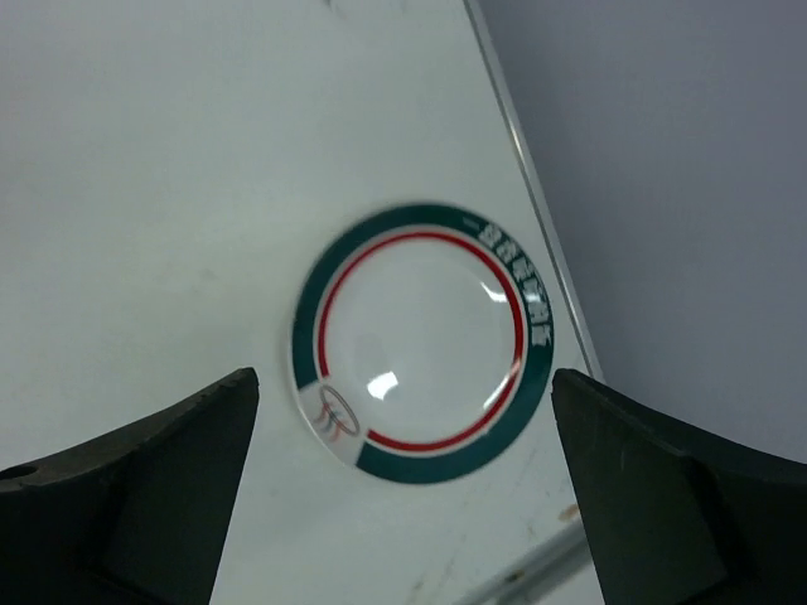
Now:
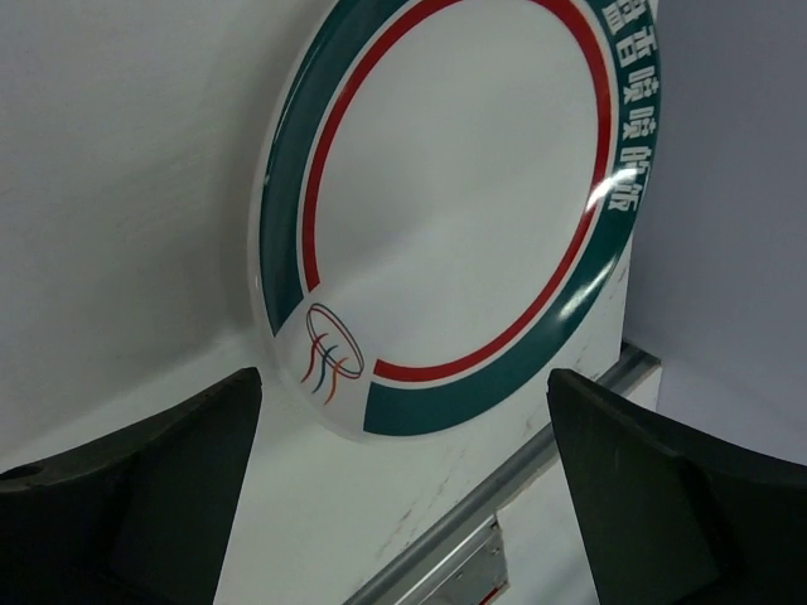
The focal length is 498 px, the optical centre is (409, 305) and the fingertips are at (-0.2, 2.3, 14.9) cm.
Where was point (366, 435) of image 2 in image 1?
[360, 475]
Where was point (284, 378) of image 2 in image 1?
[300, 414]
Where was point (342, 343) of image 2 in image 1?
[344, 412]
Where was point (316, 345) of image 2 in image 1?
[326, 407]
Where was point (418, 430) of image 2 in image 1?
[402, 479]
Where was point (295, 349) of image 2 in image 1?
[311, 404]
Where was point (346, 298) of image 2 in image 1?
[346, 386]
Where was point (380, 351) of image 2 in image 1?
[371, 424]
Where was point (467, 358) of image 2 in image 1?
[439, 442]
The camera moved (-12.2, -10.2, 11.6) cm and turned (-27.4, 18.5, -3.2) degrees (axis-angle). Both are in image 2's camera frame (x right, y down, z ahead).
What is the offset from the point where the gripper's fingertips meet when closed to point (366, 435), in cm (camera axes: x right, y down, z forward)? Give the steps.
Same point in image 1: (360, 475)
Lens distortion: small
Corrected for the turn = (360, 475) rotated by (27.4, -18.5, 3.2) degrees = (186, 224)
Parallax in y = 224 − 435 = -211 px
Pixels from centre = 224 − 305 = -81 px
Depth = (focal length × move down − pixels from centre × move ahead) / parallax = (498 × (-10.2) − (-81) × 11.6) / (-211) = (-5079.6 − (-939.6)) / (-211) = -4140 / (-211) = 19.6 cm
Right of the camera = (x − centre x) × depth / focal length = (366 − 409) × 19.6 / 498 = -1.7 cm
Down from the camera = (y − centre y) × depth / focal length = (435 − 305) × 19.6 / 498 = 5.1 cm
From the fingertips = (right, down, depth) − fingertips = (-1.7, 5.1, 19.6) − (-0.2, 2.3, 14.9) = (-1.5, 2.8, 4.7) cm
Would closing now pinch that exact spot? no
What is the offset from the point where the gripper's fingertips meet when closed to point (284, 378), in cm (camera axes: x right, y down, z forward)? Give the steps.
Same point in image 1: (300, 414)
Lens distortion: small
Corrected for the turn = (300, 414) rotated by (27.4, -18.5, 3.2) degrees = (105, 155)
Parallax in y = 155 − 378 = -223 px
Pixels from centre = 155 − 305 = -150 px
Depth = (focal length × move down − pixels from centre × move ahead) / parallax = (498 × (-10.2) − (-150) × 11.6) / (-223) = (-5079.6 − (-1740)) / (-223) = -3339.6 / (-223) = 15.0 cm
Right of the camera = (x − centre x) × depth / focal length = (284 − 409) × 15.0 / 498 = -3.8 cm
Down from the camera = (y − centre y) × depth / focal length = (378 − 305) × 15.0 / 498 = 2.2 cm
From the fingertips = (right, down, depth) − fingertips = (-3.8, 2.2, 15.0) − (-0.2, 2.3, 14.9) = (-3.6, -0.1, 0.1) cm
Would closing now pinch that exact spot? maybe
